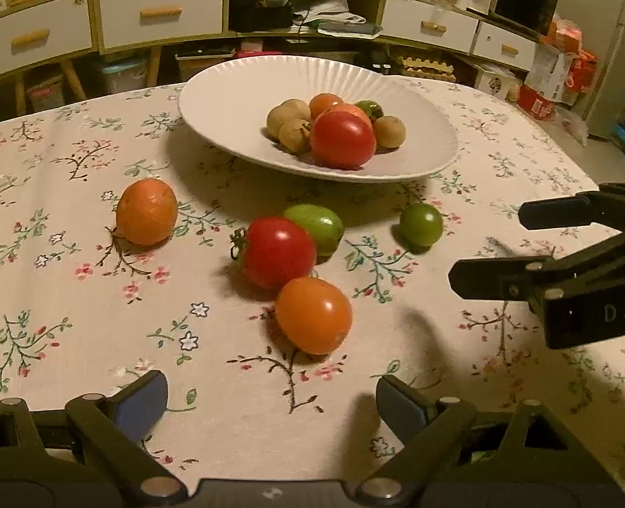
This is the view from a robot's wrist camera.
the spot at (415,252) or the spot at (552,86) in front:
the spot at (415,252)
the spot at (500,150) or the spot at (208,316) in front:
the spot at (208,316)
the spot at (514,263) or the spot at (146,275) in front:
the spot at (514,263)
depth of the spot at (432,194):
27.2 cm
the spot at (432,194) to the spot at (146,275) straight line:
20.6 cm
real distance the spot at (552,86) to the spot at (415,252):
186.9 cm
